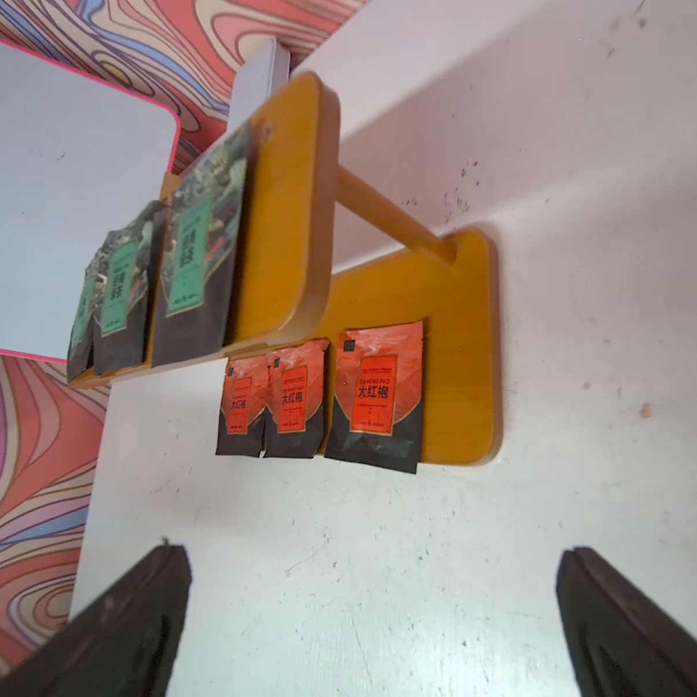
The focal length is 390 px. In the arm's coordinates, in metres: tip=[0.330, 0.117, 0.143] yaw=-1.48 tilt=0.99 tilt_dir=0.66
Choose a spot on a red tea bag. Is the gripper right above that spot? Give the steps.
Red tea bag: at (377, 405)
Spot straight below the gripper: (552, 528)
Error right in the image ≈ -0.104 m
Error up in the image ≈ 0.067 m
Image right, in the arm's axes = (cos(yaw), sin(yaw)) = (cos(-1.48), sin(-1.48)) = (0.091, -0.996)
Image up, in the arm's axes = (-sin(yaw), cos(yaw)) = (0.996, 0.091)
Move = error right · image right + error up · image up = -0.104 · (0.091, -0.996) + 0.067 · (0.996, 0.091) = (0.057, 0.110) m
Goal = tip + move = (0.330, 0.117) + (0.057, 0.110) = (0.387, 0.227) m
Length of the move = √(0.057² + 0.110²) = 0.124 m
Lined up (within 0.02 m)? 0.124 ≥ 0.02, so no
